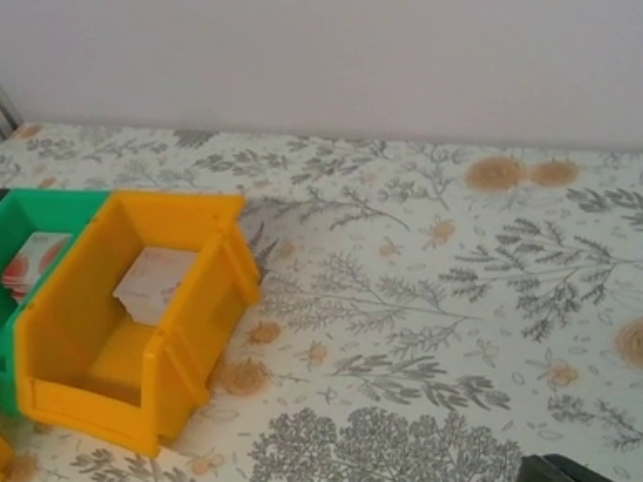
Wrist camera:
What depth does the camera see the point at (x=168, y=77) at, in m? About 0.701 meters.
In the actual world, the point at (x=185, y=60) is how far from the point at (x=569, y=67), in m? About 0.335 meters.
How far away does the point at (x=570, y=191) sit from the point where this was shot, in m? About 0.533 meters.
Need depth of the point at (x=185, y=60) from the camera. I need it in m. About 0.676 meters.
